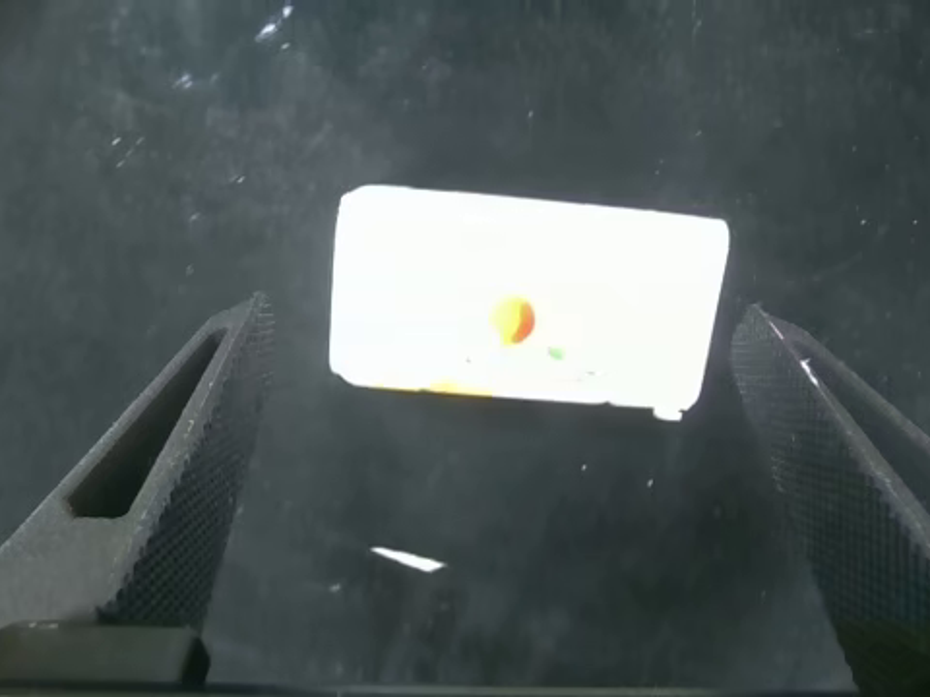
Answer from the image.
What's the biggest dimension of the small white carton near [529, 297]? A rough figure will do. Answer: 8 cm
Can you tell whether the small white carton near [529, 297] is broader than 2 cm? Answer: yep
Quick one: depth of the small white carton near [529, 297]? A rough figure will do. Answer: 13 cm
